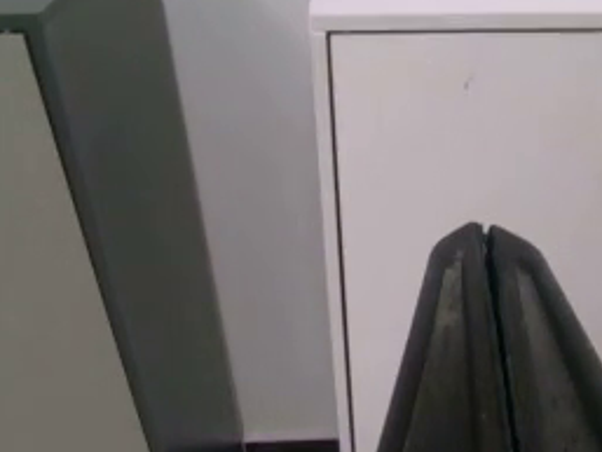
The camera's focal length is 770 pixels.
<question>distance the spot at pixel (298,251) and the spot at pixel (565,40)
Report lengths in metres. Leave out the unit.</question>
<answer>0.507</answer>
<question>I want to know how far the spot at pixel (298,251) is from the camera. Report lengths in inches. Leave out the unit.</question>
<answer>36.5</answer>
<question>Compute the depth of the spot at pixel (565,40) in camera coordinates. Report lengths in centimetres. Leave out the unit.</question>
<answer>47.0</answer>
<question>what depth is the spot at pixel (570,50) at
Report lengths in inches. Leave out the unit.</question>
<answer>18.6</answer>
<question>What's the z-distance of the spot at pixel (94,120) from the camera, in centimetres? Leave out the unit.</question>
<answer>57.1</answer>
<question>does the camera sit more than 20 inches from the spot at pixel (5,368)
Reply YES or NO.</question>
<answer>YES.</answer>
